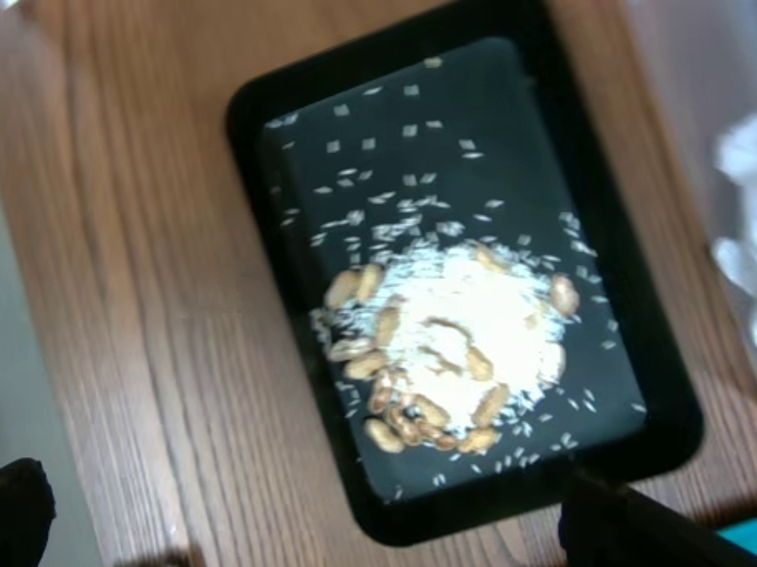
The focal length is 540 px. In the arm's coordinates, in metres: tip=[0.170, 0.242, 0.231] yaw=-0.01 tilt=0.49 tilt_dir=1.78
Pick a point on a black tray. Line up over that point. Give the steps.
Black tray: at (502, 96)
Going straight down, the gripper lands at: (349, 366)
Gap right in the picture ≈ 0.089 m
Gap up in the picture ≈ 0.161 m
Picture right, in the arm's axes = (cos(yaw), sin(yaw)) = (cos(-0.01), sin(-0.01)) = (1.000, -0.010)
Picture up, in the arm's axes = (-sin(yaw), cos(yaw)) = (0.010, 1.000)
Move = gap right · picture right + gap up · picture up = 0.089 · (1.000, -0.010) + 0.161 · (0.010, 1.000) = (0.091, 0.160) m
Target = tip + move = (0.170, 0.242) + (0.091, 0.160) = (0.261, 0.402) m
Length of the move = √(0.091² + 0.160²) = 0.184 m
Already lined up (within 0.02 m)? 0.184 ≥ 0.02, so no
